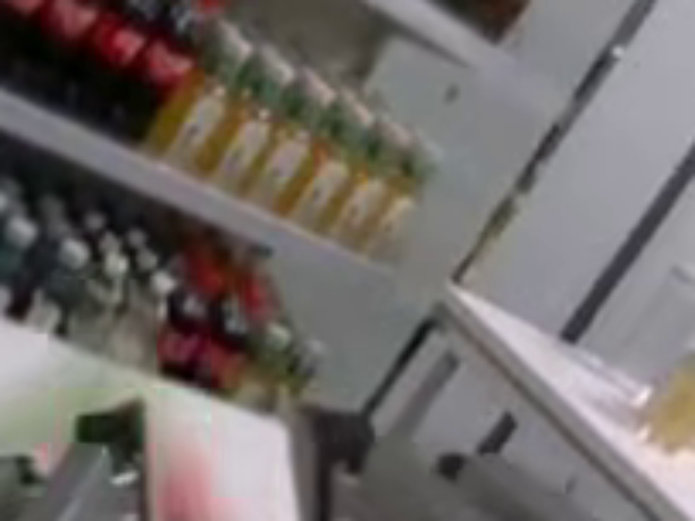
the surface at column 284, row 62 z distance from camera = 4.8 ft
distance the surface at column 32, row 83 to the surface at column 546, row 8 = 2.5 ft
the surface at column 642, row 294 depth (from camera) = 9.5 ft
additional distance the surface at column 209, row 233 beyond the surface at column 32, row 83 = 1.3 ft
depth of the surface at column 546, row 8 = 5.4 ft
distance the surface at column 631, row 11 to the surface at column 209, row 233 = 2.2 ft
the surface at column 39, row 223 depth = 4.8 ft
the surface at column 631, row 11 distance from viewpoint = 5.1 ft
